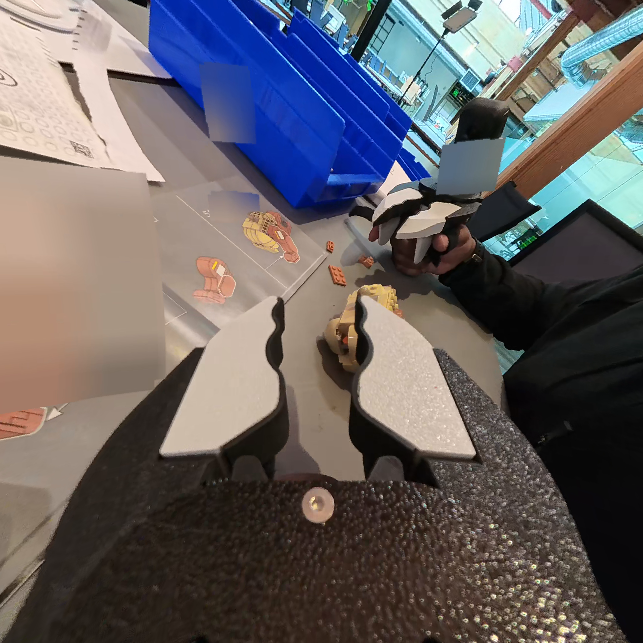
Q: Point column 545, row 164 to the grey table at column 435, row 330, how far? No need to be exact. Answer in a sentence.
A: A straight line from point column 545, row 164 to the grey table at column 435, row 330 would be 63 inches long.
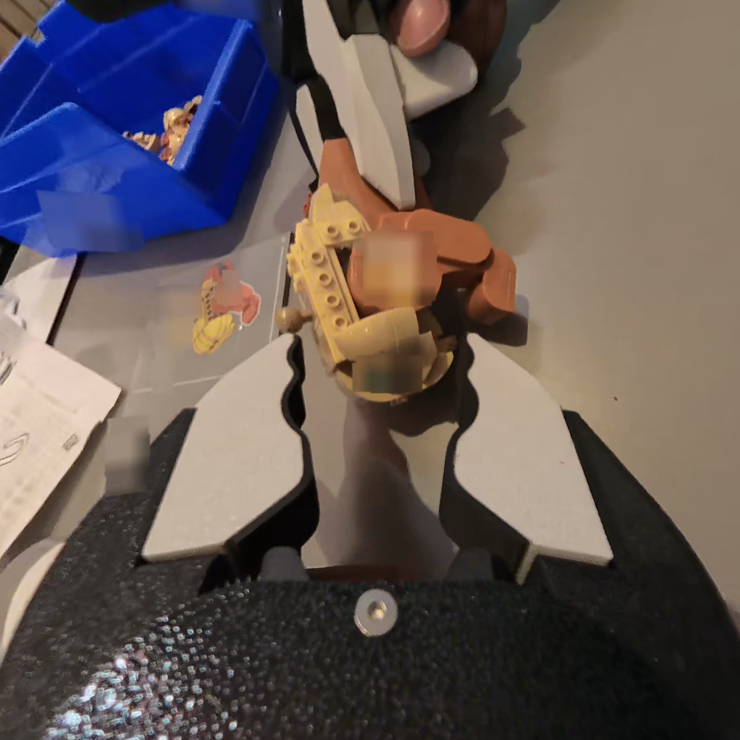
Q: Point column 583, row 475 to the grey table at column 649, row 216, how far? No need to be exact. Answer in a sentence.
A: A straight line from point column 583, row 475 to the grey table at column 649, row 216 would be 5 inches long.
